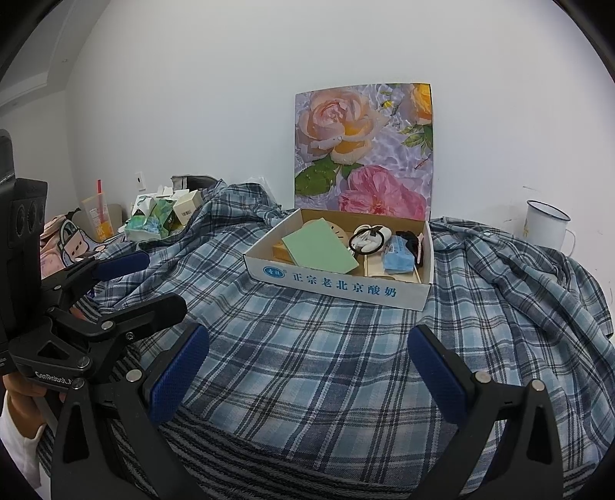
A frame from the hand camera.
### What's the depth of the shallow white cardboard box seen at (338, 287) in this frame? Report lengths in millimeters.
267

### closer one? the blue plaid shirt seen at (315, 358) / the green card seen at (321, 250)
blue plaid shirt

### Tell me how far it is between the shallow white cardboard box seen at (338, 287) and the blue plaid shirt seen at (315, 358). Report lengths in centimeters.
9.0

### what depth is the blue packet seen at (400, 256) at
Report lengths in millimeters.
286

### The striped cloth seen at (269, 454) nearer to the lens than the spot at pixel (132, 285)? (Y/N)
Y

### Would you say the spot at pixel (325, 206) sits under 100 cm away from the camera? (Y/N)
Y

